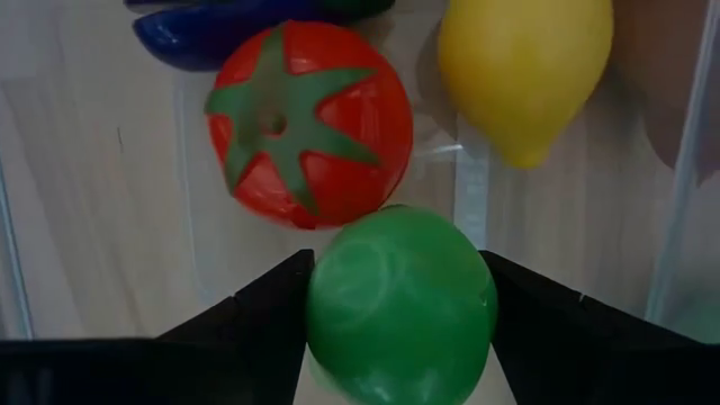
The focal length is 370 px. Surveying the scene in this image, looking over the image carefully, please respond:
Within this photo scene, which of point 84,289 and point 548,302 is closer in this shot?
point 548,302

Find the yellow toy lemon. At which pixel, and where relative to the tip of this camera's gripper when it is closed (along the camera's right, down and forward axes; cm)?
(524, 65), offset (2.8, -5.2, -2.4)

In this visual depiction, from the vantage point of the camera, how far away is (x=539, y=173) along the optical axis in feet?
0.43

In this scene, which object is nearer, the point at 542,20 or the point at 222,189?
the point at 542,20

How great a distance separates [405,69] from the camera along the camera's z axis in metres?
0.12

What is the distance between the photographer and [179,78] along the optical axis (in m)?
0.12

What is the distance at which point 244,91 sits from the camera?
83mm

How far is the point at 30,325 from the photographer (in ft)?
0.48

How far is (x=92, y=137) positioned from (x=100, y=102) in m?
0.01

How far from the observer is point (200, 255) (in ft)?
0.45

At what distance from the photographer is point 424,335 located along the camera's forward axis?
0.222 ft

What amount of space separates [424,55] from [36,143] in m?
0.14

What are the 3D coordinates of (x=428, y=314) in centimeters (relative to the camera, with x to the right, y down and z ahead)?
(1.2, 2.0, 6.8)

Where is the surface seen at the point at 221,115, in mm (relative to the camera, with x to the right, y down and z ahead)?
(-33, -21, 85)

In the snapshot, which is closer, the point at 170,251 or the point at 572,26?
the point at 572,26

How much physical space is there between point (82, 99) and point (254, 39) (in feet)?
0.27

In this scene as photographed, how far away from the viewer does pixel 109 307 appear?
0.14 m
